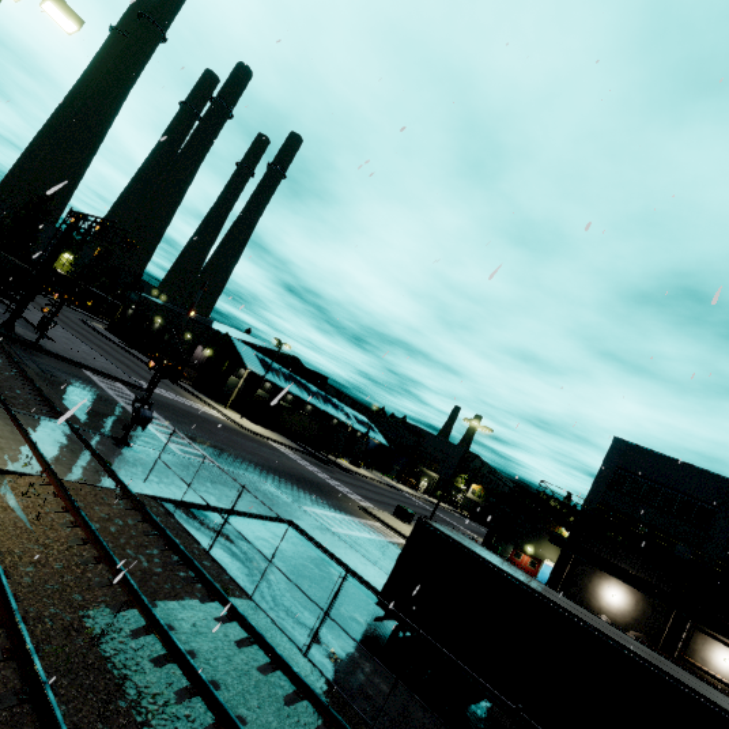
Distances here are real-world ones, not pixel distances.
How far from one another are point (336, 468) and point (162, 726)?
48238mm

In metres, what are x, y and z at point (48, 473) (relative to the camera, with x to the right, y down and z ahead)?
(-8.42, 2.94, 11.25)

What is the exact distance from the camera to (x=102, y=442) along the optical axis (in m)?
16.1

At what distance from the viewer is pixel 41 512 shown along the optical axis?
377 inches

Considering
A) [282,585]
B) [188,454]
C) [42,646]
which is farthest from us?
[188,454]

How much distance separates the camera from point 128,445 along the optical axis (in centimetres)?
1730

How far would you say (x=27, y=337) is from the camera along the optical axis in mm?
28884

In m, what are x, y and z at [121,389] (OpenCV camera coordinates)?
(-17.04, 1.86, 30.01)

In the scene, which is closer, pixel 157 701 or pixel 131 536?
pixel 157 701

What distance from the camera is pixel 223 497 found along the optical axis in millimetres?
17408

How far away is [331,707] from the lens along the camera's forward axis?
766cm

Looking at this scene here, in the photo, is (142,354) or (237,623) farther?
(142,354)

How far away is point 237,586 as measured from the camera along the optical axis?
1093 cm

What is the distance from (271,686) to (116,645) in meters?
2.87

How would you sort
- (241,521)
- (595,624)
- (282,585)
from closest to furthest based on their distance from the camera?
(595,624) < (282,585) < (241,521)

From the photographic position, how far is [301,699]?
774cm

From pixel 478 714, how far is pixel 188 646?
29.6 ft

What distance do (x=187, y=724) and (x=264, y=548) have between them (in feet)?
31.9

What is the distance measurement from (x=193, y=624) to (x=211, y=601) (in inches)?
43.5

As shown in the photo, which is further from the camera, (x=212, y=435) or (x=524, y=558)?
(x=524, y=558)

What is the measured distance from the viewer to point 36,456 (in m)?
12.0

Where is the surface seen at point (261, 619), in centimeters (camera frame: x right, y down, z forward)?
(-245, 606, 995)

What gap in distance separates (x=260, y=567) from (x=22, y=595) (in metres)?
7.61
